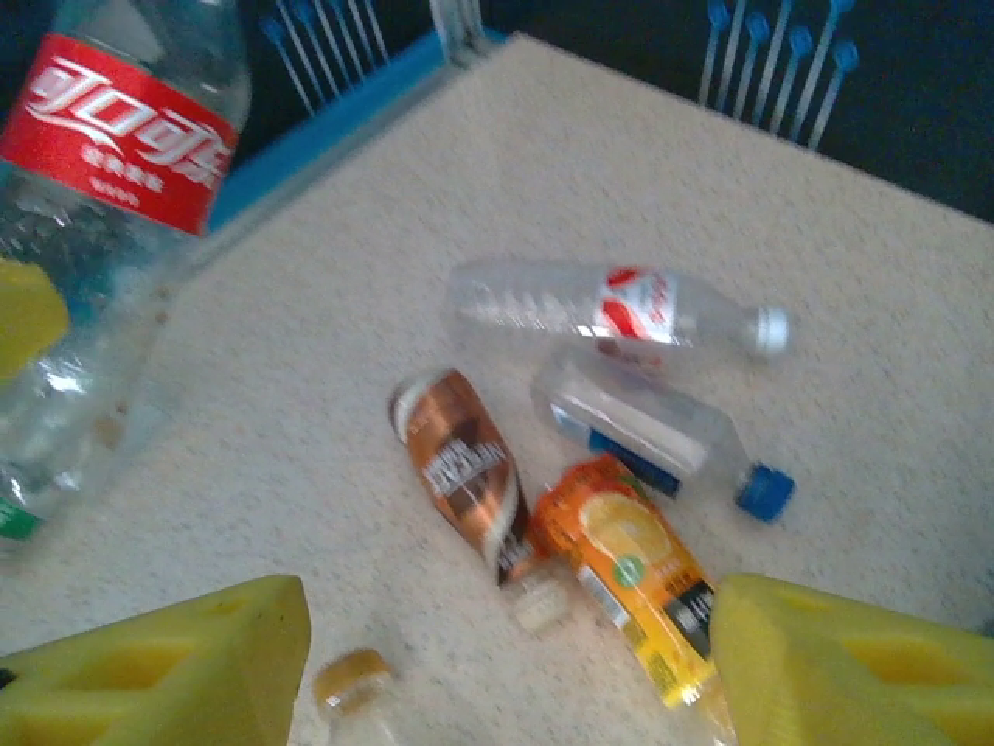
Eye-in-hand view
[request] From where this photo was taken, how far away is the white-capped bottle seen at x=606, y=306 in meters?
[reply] roughly 0.393 meters
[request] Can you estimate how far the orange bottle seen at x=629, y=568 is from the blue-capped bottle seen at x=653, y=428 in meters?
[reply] roughly 0.086 meters
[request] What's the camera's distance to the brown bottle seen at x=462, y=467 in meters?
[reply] roughly 0.354 meters
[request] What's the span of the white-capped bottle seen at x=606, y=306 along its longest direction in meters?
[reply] roughly 0.227 meters
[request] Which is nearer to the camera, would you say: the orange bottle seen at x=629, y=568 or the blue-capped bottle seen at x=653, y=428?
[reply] the orange bottle
